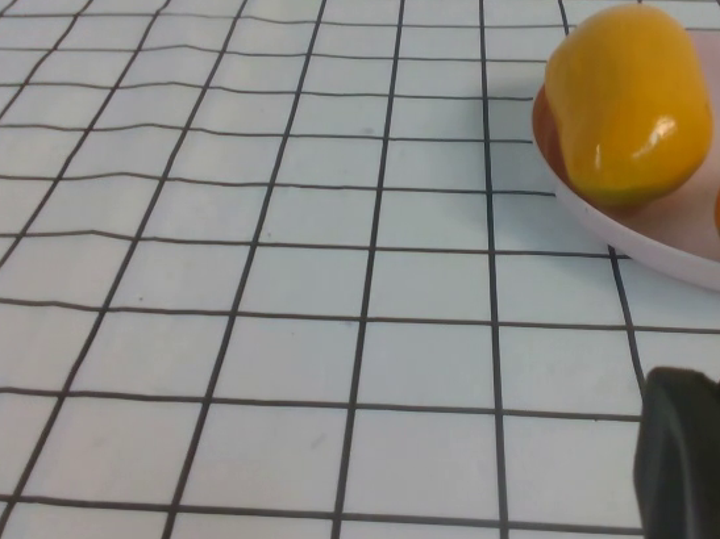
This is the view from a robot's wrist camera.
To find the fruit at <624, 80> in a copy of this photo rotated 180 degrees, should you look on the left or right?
Left.
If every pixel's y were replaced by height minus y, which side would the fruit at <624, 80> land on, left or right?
Right.
